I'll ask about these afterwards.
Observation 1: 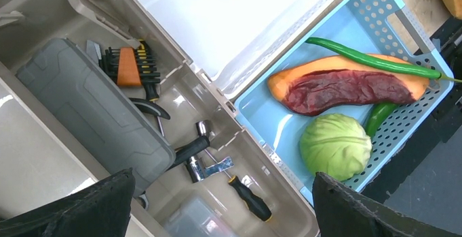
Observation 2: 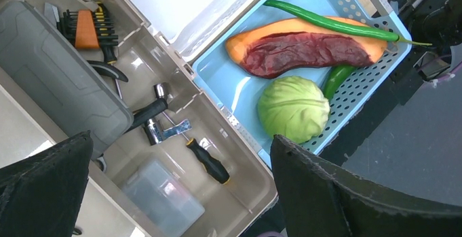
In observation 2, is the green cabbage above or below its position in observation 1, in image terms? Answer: above
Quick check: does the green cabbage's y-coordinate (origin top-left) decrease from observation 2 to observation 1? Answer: no
